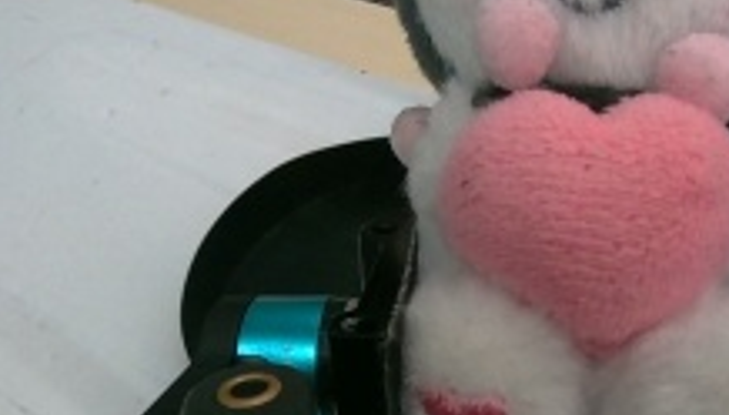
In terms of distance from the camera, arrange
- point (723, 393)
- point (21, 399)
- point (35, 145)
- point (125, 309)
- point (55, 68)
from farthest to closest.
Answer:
point (55, 68), point (35, 145), point (125, 309), point (21, 399), point (723, 393)

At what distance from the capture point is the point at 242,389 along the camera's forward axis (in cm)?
7.5

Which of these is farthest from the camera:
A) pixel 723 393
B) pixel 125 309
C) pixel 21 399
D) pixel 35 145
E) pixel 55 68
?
pixel 55 68

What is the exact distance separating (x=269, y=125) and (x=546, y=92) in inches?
14.04

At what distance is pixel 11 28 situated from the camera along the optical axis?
21.82 inches

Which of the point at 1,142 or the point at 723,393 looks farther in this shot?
the point at 1,142

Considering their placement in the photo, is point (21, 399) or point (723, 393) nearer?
point (723, 393)

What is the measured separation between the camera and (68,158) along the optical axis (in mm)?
439

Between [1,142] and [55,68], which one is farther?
[55,68]

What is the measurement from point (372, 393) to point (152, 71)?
43.7 centimetres

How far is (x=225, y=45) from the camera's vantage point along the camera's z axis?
0.49 metres

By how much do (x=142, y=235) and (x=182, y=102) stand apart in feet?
0.34

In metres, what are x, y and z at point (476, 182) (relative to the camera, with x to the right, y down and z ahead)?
(0.012, -0.003, 0.073)

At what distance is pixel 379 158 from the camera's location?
35.4cm

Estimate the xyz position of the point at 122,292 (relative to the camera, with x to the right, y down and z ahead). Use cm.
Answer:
(-11.0, 4.0, 36.1)

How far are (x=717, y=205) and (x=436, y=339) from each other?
3.3 cm

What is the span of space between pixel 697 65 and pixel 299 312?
0.176 ft

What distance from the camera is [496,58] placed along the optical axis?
7.7 cm

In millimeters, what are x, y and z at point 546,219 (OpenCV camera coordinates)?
(18, 1, 68)

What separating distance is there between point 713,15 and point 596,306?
0.03 meters

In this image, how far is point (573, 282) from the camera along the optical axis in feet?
0.23

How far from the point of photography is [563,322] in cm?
7.3

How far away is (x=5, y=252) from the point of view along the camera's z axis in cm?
39.7
